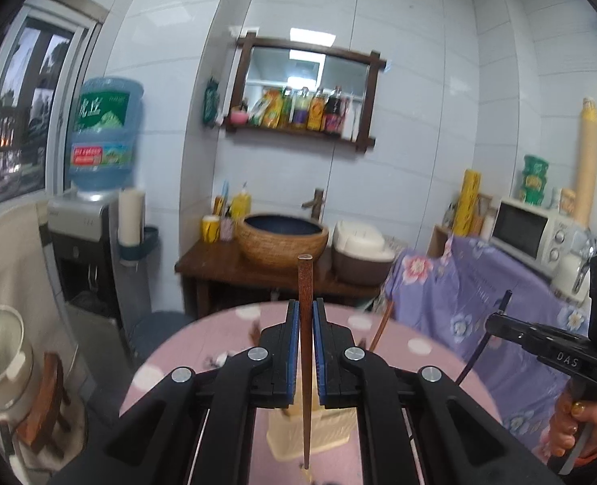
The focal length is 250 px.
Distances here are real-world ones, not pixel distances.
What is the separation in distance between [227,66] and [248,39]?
0.662ft

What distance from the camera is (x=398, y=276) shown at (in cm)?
92.1

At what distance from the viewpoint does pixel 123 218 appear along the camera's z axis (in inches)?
24.48

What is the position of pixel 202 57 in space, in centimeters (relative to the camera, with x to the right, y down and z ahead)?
(-35.9, -68.0, 67.3)

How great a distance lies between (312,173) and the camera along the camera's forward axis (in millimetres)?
1214

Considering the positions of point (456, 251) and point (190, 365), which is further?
point (456, 251)

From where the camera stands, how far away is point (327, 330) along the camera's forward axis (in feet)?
0.305

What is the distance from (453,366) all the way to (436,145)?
1.179 m

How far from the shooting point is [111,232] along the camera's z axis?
0.613m

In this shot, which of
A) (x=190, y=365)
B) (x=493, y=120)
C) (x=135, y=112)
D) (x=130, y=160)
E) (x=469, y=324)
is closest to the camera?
(x=190, y=365)

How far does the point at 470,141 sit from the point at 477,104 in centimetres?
27.7

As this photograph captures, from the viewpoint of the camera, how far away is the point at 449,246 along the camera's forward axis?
3.669 feet

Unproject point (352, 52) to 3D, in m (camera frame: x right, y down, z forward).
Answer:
(0.268, -0.972, 0.964)

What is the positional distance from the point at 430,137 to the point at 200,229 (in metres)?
1.316

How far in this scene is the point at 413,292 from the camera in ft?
2.858

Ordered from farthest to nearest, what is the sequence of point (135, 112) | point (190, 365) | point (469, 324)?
point (469, 324)
point (135, 112)
point (190, 365)

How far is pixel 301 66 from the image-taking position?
1.036 meters

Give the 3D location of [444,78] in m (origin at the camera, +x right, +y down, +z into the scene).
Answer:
(0.852, -0.979, 1.034)

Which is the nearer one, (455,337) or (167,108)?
(167,108)

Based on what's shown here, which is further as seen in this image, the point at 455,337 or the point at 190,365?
the point at 455,337

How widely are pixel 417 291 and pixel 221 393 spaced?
95.4 cm

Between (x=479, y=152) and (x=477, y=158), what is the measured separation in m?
0.040

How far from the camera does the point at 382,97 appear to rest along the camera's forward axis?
1090 mm
